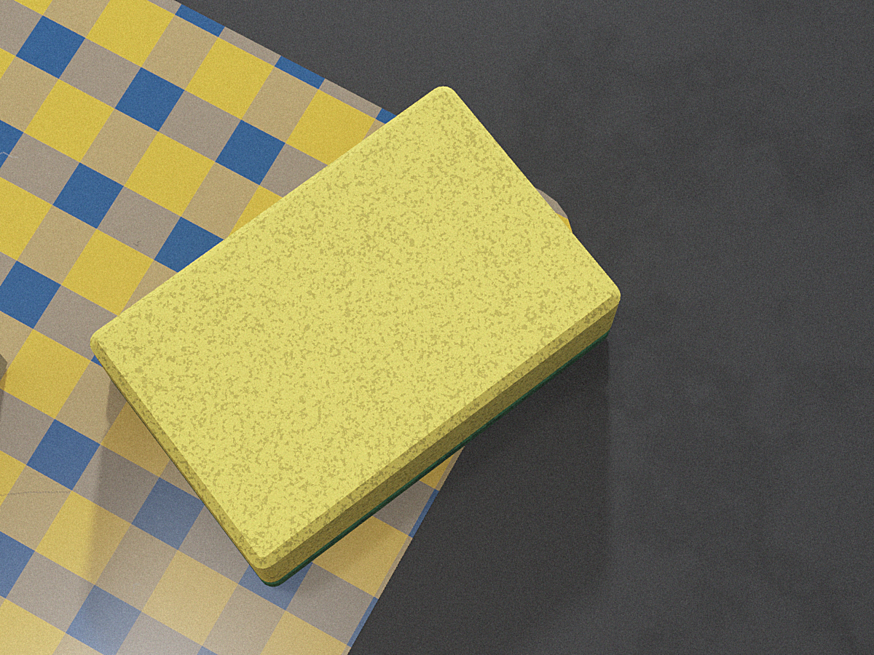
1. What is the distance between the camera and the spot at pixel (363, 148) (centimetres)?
42.1
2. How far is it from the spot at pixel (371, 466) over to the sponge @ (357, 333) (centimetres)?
2.9
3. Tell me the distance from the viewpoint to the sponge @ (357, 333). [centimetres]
41.0
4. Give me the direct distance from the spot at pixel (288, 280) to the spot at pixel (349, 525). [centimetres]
5.5
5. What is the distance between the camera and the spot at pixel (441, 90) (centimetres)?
42.6
